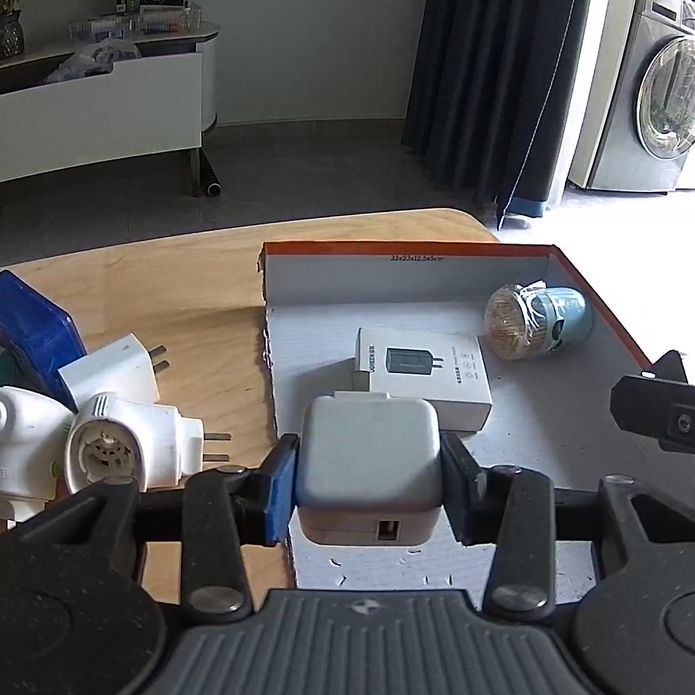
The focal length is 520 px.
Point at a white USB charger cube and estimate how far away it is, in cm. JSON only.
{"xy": [369, 468], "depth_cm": 12.9}
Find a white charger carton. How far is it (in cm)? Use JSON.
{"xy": [421, 372], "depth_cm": 29.2}
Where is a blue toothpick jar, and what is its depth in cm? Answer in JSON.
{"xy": [538, 321], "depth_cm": 32.1}
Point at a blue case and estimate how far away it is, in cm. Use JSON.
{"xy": [29, 327], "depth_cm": 24.0}
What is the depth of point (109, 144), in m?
1.005
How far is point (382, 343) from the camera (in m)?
0.308
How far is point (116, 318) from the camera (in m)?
0.339
